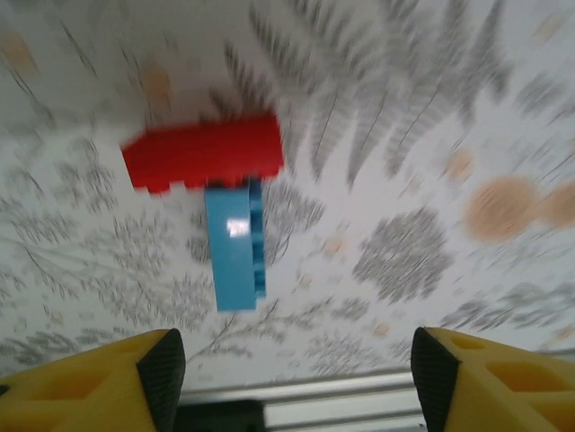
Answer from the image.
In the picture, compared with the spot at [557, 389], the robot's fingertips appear higher.
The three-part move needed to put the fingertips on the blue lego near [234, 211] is 1 inch left, 0 inches up and 3 inches forward.
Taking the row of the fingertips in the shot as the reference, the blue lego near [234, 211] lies above it.
